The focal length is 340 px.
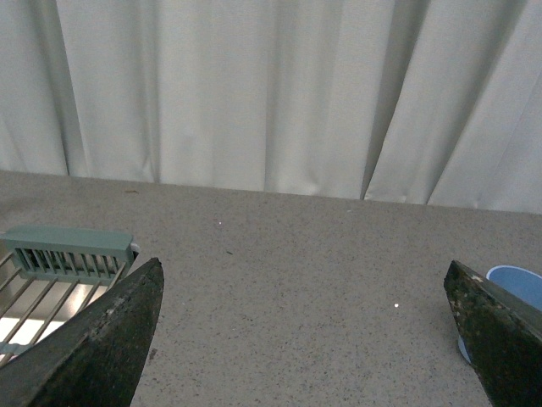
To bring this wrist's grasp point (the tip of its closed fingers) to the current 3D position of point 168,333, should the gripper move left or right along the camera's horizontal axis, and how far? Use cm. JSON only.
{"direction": "left", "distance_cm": 12.7}

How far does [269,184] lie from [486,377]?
58.7 centimetres

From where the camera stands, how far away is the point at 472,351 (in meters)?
0.09

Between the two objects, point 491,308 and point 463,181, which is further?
point 463,181

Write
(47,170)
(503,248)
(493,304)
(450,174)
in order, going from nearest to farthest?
(493,304), (503,248), (450,174), (47,170)

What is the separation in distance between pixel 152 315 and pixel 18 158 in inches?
29.57

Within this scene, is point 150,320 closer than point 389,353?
Yes

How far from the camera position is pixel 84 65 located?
0.55m

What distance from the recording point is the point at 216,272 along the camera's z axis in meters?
0.47

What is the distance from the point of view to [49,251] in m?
0.47

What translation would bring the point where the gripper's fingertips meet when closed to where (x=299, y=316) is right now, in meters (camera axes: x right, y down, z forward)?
(0.025, 0.114, 0.315)

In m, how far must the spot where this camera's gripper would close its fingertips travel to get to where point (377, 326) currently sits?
0.36

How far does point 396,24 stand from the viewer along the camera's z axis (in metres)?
0.50

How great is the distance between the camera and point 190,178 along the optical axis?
2.168ft

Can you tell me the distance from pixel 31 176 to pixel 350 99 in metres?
0.62

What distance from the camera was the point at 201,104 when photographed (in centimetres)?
57.6

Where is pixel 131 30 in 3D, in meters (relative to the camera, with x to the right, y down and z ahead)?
(-0.221, -0.283, 0.532)

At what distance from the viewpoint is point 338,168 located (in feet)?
2.03

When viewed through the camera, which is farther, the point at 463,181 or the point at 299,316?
the point at 463,181

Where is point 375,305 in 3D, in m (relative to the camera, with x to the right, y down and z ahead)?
(0.137, 0.126, 0.440)

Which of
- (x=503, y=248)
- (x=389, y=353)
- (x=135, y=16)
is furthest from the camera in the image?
(x=503, y=248)

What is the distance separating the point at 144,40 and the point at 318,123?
1.024 ft

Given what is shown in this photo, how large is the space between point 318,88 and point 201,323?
0.40 meters

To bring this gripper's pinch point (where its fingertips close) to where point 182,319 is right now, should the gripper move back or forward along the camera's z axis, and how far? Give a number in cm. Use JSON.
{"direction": "forward", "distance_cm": 30.2}

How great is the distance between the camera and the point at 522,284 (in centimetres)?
36.5

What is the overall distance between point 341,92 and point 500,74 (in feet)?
0.77

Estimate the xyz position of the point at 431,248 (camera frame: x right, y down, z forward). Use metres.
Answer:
(0.262, 0.064, 0.548)
